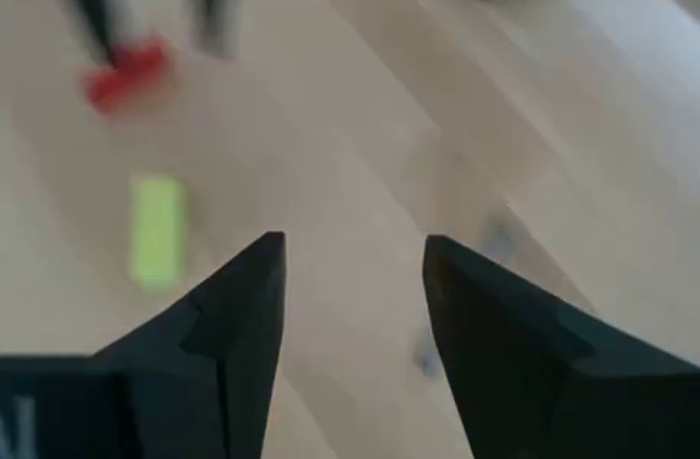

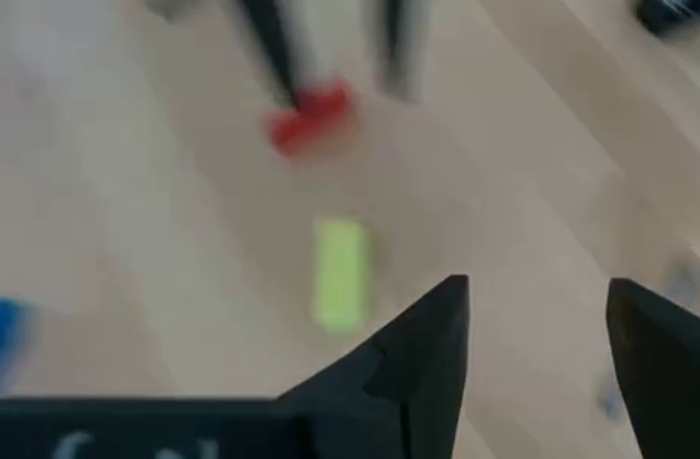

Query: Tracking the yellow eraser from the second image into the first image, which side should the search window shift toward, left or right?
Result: left
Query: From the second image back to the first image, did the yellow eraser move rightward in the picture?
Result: no
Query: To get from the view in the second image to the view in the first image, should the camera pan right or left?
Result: right
